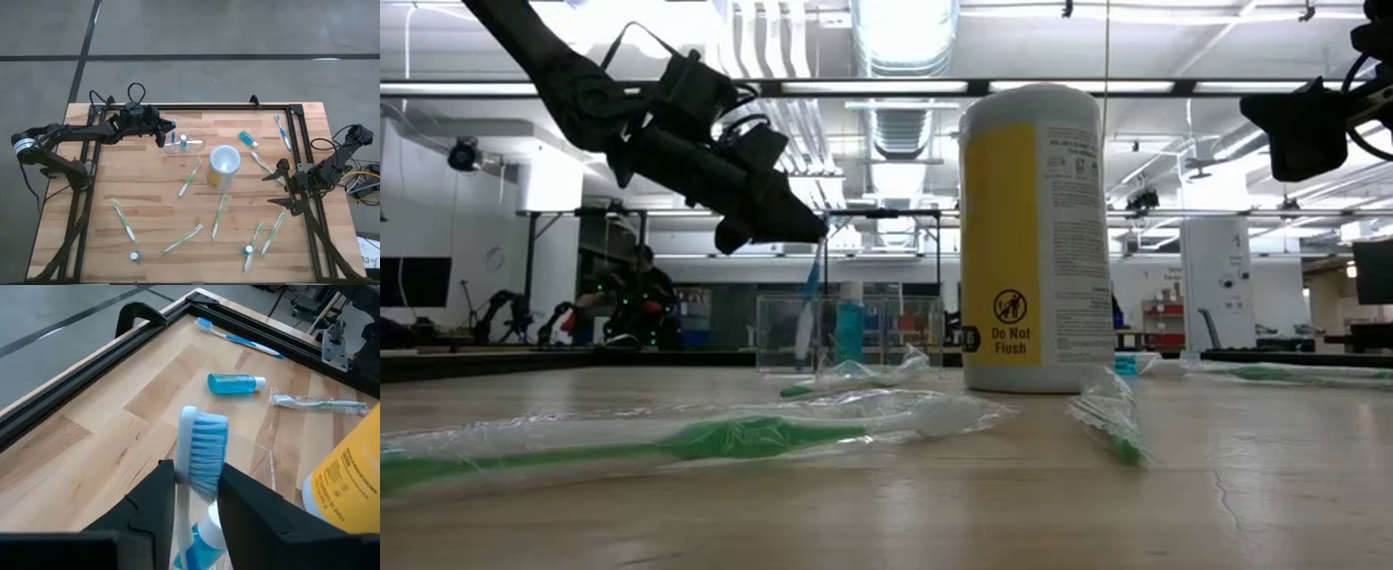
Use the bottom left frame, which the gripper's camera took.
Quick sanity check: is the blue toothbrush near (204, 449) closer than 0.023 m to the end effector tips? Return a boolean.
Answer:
true
